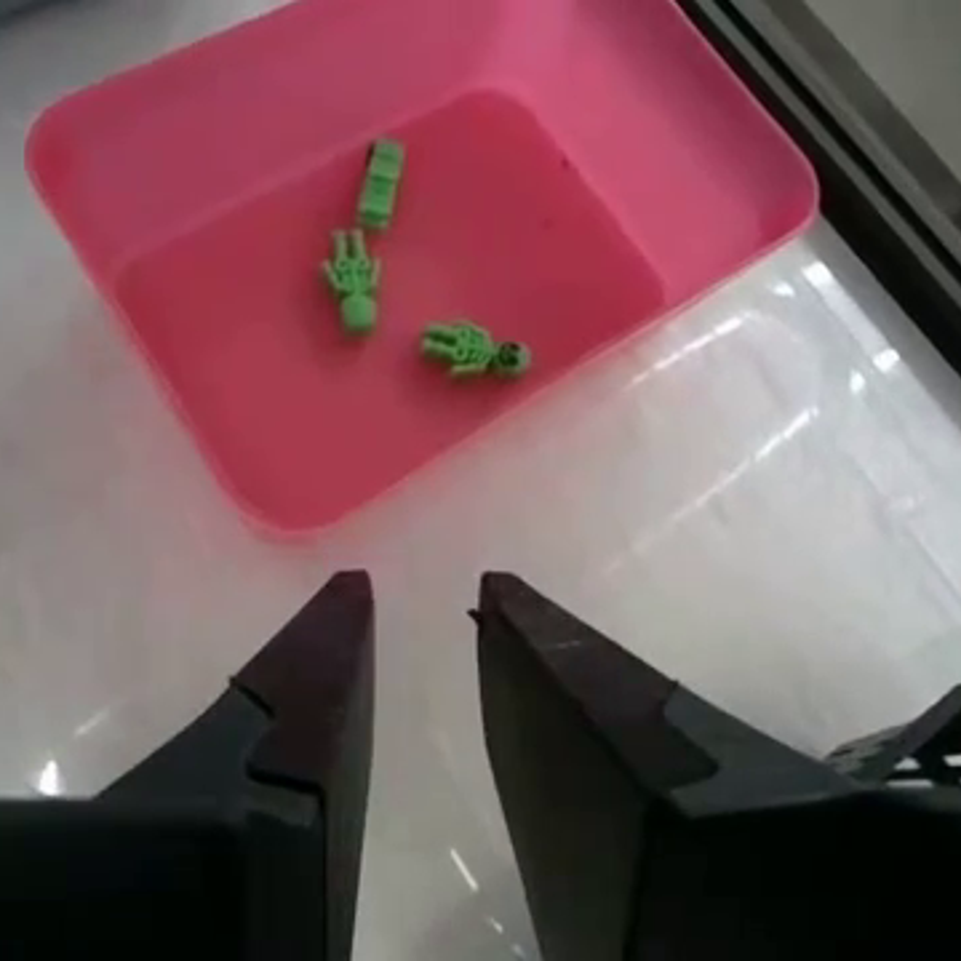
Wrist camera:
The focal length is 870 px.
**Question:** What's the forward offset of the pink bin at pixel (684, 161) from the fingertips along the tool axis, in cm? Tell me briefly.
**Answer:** 19.0 cm forward.

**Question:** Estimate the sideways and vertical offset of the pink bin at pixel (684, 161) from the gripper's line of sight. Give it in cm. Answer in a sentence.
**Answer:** Move 8.9 cm to the right and 5.3 cm up to align with the pink bin at pixel (684, 161).

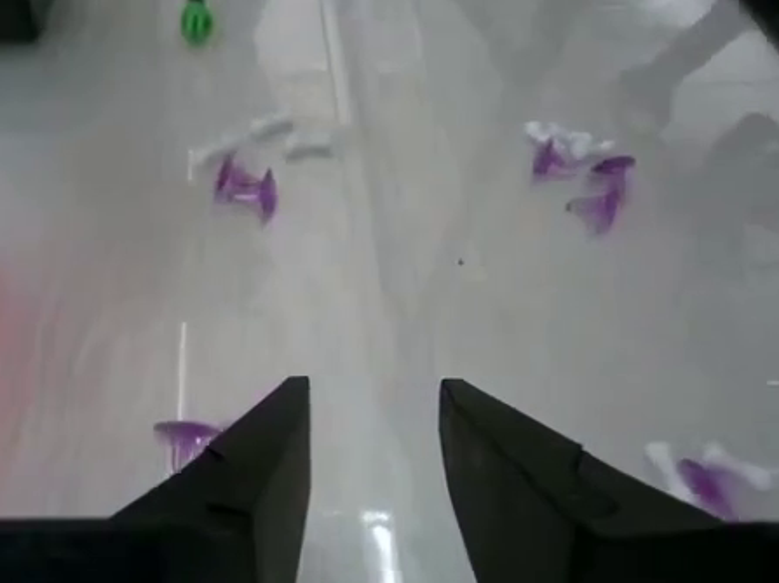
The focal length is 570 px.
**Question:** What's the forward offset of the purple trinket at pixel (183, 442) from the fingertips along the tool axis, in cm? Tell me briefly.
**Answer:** 8.3 cm forward.

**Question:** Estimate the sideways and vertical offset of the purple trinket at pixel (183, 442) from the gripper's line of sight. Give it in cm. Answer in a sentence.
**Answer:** Move 6.3 cm to the left and 6.5 cm down to align with the purple trinket at pixel (183, 442).

